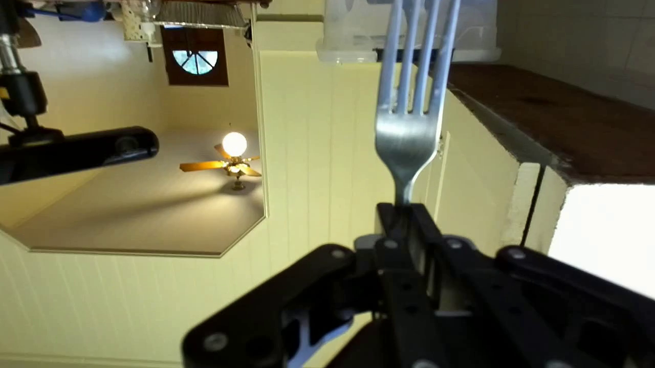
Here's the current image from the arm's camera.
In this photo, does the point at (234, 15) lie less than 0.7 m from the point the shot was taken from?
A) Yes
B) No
B)
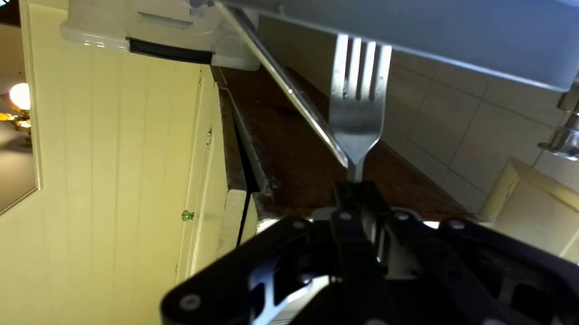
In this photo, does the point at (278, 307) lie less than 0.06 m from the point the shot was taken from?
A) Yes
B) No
B)
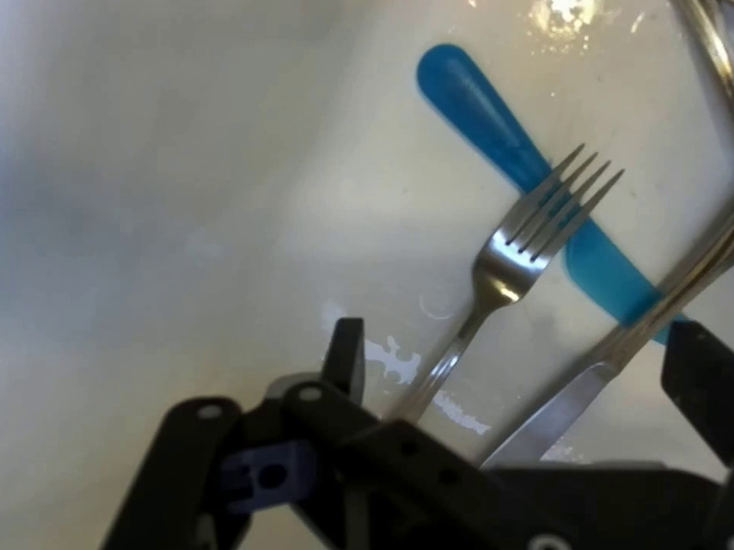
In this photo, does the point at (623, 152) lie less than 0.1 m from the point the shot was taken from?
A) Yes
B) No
B)
